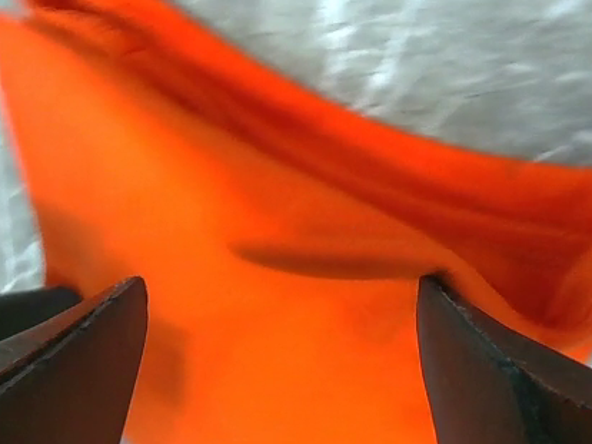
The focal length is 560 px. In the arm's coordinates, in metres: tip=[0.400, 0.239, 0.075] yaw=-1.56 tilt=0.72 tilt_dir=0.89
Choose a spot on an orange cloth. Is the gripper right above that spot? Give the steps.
Orange cloth: at (282, 219)
Spot straight below the gripper: (318, 263)
Gap right in the picture ≈ -0.012 m
Gap up in the picture ≈ 0.011 m
Picture right, in the arm's axes = (cos(yaw), sin(yaw)) = (cos(-1.56), sin(-1.56)) = (0.011, -1.000)
Picture up, in the arm's axes = (-sin(yaw), cos(yaw)) = (1.000, 0.011)
Move = gap right × picture right + gap up × picture up = -0.012 × (0.011, -1.000) + 0.011 × (1.000, 0.011) = (0.011, 0.012) m
Target = tip + move = (0.400, 0.239) + (0.011, 0.012) = (0.411, 0.251) m
Length of the move = √(0.011² + 0.012²) = 0.016 m
Lined up (within 0.02 m)? 0.016 < 0.02, so yes
